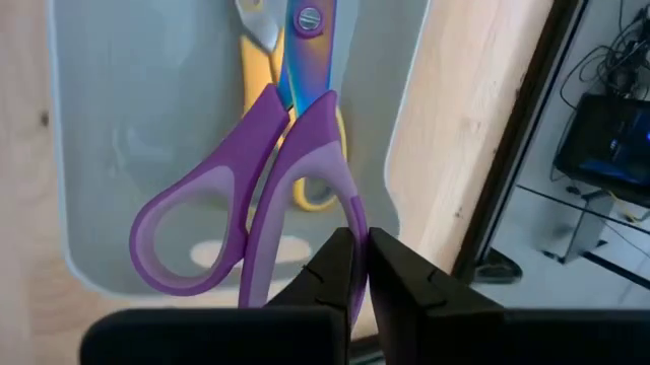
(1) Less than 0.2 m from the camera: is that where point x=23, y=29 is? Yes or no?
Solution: Yes.
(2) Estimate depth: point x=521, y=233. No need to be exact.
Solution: It's roughly 218 cm from the lens.
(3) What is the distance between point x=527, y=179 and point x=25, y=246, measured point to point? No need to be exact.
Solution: I get 228 cm.
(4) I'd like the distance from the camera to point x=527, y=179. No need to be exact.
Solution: 198 cm or so.
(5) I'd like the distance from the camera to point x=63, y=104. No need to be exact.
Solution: It's roughly 15 cm from the lens.
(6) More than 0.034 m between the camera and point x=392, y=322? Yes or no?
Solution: Yes.
